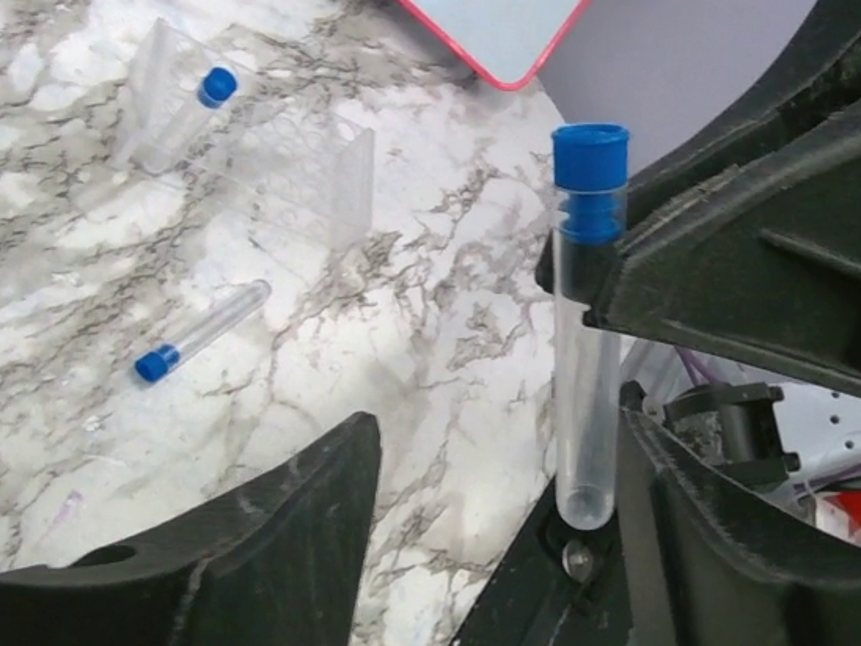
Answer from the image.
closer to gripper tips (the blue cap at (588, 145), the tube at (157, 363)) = the blue cap
